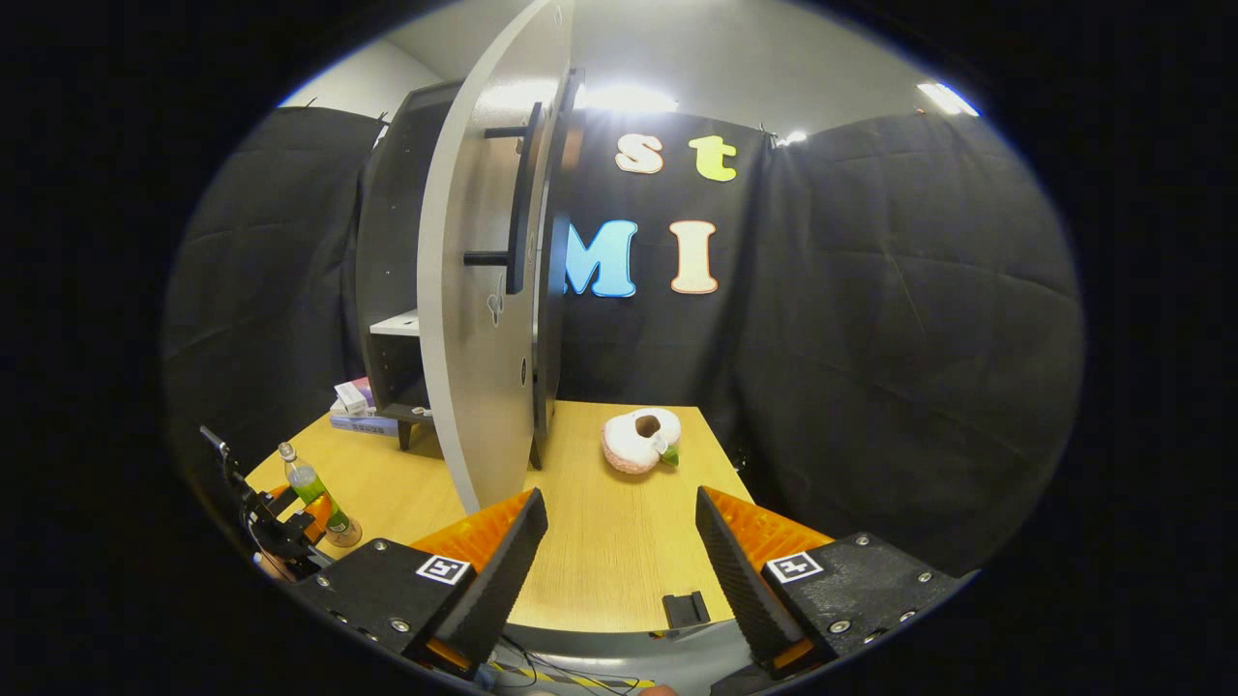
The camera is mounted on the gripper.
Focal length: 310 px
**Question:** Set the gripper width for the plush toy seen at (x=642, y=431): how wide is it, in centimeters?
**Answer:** 14.4

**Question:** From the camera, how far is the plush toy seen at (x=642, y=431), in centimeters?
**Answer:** 59.6

